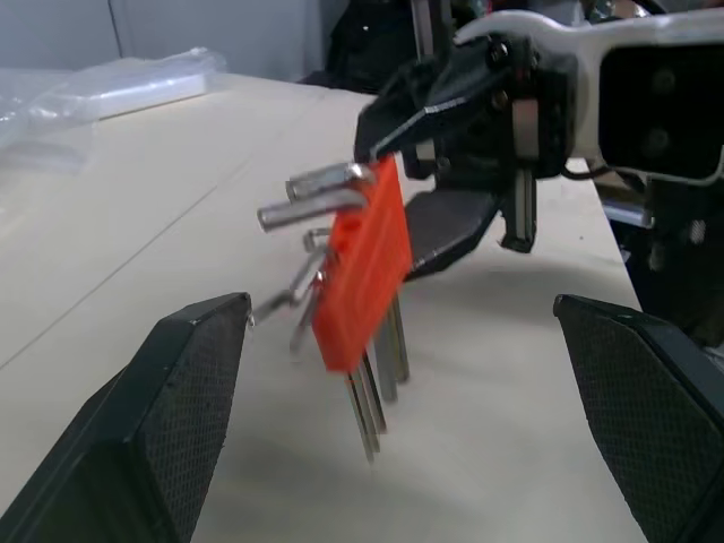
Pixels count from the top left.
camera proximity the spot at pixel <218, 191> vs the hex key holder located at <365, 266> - the hex key holder located at <365, 266>
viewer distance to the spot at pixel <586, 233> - 0.37 metres
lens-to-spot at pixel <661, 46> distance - 0.13 metres
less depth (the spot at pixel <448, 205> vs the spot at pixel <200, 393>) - the spot at pixel <200, 393>
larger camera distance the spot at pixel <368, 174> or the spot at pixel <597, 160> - the spot at pixel <597, 160>
